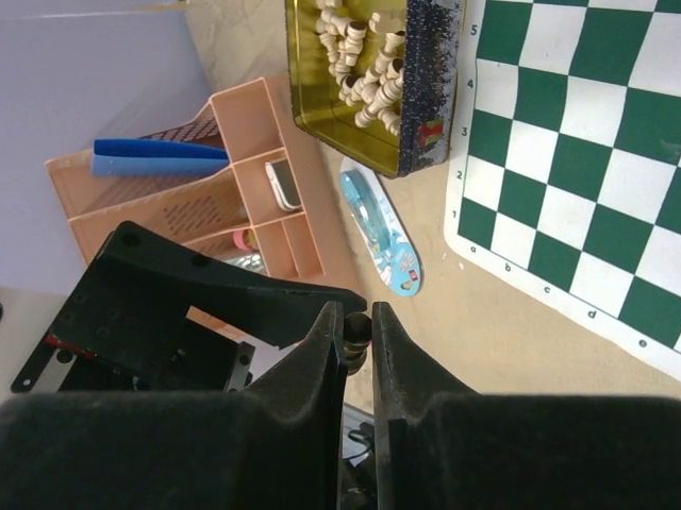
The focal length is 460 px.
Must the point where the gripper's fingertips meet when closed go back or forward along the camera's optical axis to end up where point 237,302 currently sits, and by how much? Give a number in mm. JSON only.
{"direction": "forward", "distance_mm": 71}

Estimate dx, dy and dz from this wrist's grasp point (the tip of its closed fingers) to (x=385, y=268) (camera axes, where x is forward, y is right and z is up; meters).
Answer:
(0.376, 0.046, 0.002)

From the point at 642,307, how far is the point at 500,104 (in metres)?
0.168

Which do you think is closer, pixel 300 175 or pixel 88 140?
pixel 300 175

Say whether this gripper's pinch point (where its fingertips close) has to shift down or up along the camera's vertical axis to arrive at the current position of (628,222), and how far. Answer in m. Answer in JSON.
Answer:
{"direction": "up", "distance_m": 0.038}

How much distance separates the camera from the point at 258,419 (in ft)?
0.117

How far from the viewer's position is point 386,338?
10.6 cm

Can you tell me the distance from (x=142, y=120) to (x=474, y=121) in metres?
0.635

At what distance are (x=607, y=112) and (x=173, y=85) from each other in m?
0.744

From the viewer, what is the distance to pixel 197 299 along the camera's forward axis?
226 mm

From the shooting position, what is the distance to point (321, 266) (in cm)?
59.0

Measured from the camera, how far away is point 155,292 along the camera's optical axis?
225 millimetres

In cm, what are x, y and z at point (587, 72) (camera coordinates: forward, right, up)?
(26.8, 14.8, 10.9)

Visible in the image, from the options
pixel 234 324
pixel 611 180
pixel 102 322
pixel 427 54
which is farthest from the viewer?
pixel 427 54

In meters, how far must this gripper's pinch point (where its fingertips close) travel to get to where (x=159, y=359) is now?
0.117

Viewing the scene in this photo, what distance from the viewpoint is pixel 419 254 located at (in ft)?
1.537

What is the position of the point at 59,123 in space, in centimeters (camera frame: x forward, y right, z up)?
(74.1, -43.8, 20.5)

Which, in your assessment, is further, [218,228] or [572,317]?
[218,228]

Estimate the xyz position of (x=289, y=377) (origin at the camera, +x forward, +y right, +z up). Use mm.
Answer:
(85, -9, -22)

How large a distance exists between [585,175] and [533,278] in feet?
0.312

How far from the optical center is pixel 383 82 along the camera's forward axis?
1.319ft

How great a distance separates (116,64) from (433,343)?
68.7cm

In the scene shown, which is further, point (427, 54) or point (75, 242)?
point (75, 242)

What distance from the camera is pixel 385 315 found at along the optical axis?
0.414ft

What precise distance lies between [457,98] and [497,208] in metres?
0.092

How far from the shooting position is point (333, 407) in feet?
0.219

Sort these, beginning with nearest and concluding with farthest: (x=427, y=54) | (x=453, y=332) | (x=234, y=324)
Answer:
(x=234, y=324)
(x=427, y=54)
(x=453, y=332)
